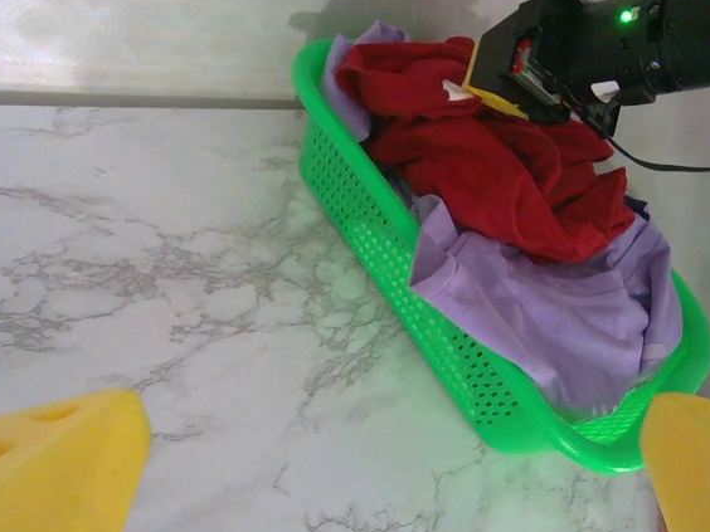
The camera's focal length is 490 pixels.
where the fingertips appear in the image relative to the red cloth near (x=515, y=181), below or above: below
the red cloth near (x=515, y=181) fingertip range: 0.248 metres
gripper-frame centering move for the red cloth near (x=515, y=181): 0.075 metres to the right, 0.036 metres down
